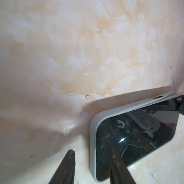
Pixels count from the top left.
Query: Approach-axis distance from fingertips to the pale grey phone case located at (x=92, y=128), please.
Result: 19mm ahead.
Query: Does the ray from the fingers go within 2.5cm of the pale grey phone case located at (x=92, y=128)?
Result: Yes.
